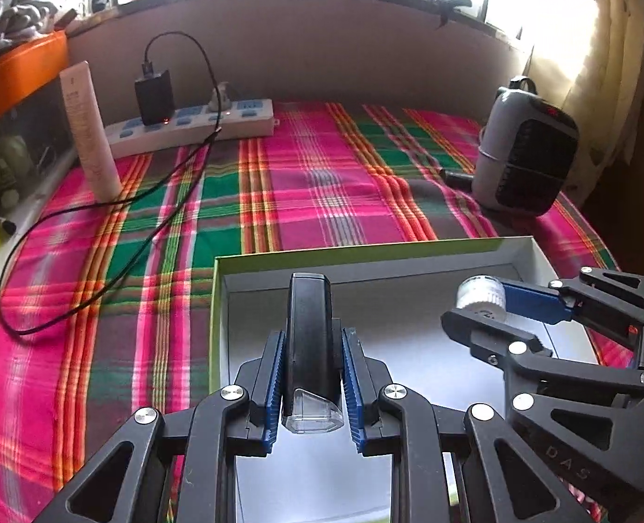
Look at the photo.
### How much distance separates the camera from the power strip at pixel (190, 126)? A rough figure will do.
approximately 29 centimeters

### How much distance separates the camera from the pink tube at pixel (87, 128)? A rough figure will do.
approximately 17 centimeters

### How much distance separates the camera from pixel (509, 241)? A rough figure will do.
approximately 19 centimeters

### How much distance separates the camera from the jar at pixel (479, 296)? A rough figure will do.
approximately 13 centimeters

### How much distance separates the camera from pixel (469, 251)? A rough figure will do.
approximately 19 centimeters

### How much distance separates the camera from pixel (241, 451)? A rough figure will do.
approximately 6 centimeters

